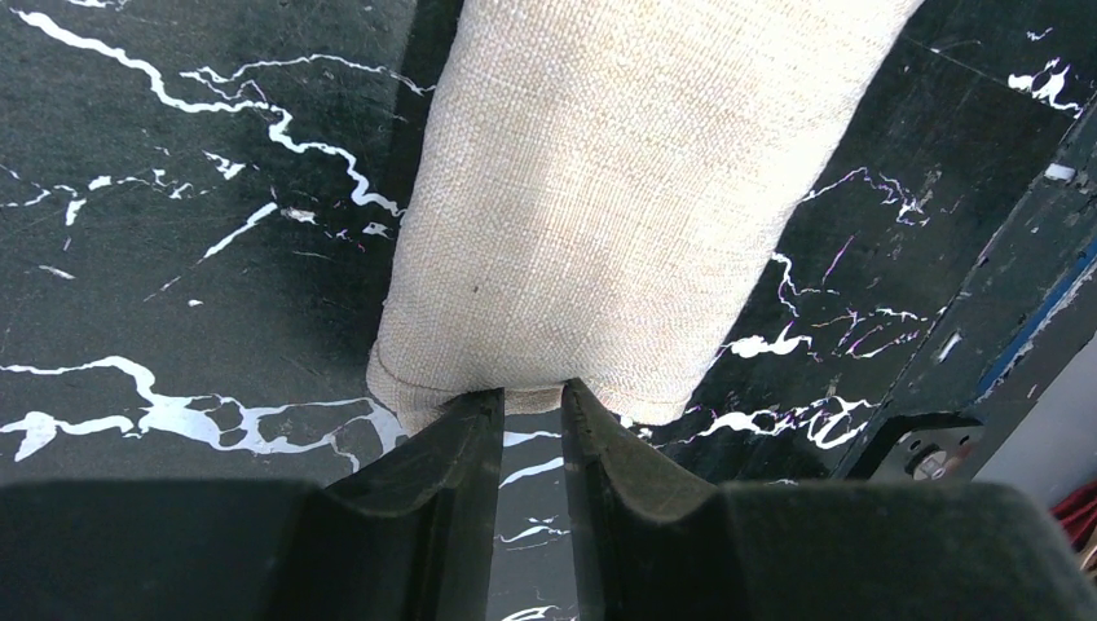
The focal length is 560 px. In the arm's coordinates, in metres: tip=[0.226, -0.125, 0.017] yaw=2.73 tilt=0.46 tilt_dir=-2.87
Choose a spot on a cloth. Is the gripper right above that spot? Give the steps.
Cloth: at (638, 123)
Spot straight below the gripper: (529, 382)
Error right in the image: about 0.016 m
Error up in the image: about 0.070 m
Image right, in the arm's axes = (cos(yaw), sin(yaw)) = (cos(2.73), sin(2.73)) = (-0.916, 0.400)
Image up, in the arm's axes = (-sin(yaw), cos(yaw)) = (-0.400, -0.916)
Move = error right * image right + error up * image up = 0.016 * (-0.916, 0.400) + 0.070 * (-0.400, -0.916) = (-0.043, -0.058) m
Goal = tip + move = (0.226, -0.125) + (-0.043, -0.058) = (0.183, -0.183) m
Length of the move = sqrt((-0.043)^2 + (-0.058)^2) = 0.072 m
Lined up (within 0.02 m)? 0.072 >= 0.02, so no
